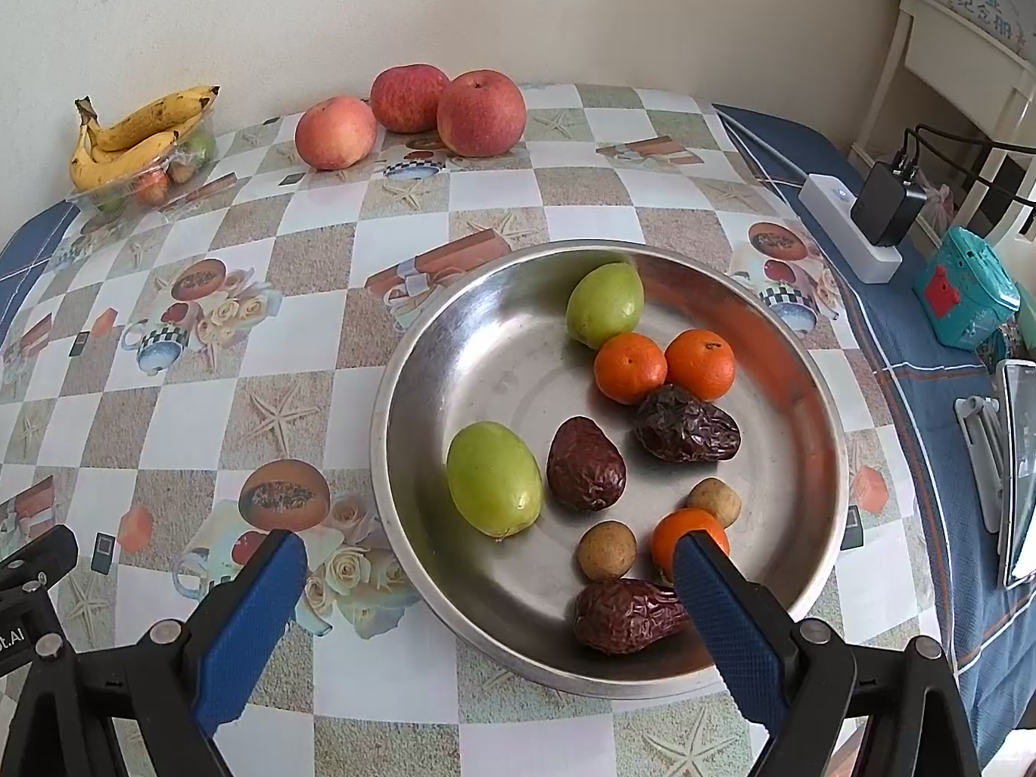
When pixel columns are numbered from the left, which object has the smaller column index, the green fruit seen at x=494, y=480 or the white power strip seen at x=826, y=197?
the green fruit
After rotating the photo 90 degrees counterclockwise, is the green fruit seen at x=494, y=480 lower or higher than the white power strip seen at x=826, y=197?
lower
